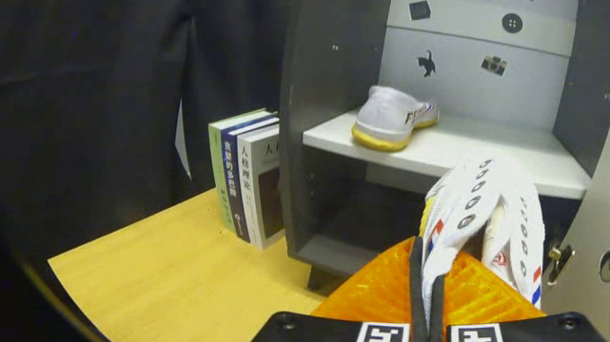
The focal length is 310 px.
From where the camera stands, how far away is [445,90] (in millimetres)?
493

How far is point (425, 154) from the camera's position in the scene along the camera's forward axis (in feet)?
1.038

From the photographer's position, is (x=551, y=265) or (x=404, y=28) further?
(x=404, y=28)

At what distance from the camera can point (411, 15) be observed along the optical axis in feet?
1.542

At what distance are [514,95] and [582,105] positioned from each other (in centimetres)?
16.6

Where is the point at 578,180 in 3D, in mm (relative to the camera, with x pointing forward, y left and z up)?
(229, -270, -24)

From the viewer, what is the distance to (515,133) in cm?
39.7

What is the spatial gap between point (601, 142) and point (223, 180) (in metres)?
0.587

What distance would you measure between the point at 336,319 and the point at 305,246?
360 mm

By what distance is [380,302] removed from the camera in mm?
98

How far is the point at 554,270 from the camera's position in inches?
9.40

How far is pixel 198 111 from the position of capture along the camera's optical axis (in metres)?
0.862

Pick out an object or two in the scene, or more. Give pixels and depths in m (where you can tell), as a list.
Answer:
- open shoe cabinet (321,47): 0.342 m
- shelf (483,143): 0.350 m
- white shoe (487,218)

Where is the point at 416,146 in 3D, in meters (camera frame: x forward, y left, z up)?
(0.340, -0.127, 0.031)

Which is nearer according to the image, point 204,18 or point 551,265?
point 551,265

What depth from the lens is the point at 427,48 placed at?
18.88 inches

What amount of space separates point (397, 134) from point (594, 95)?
250 mm

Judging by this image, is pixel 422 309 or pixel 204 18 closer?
pixel 422 309
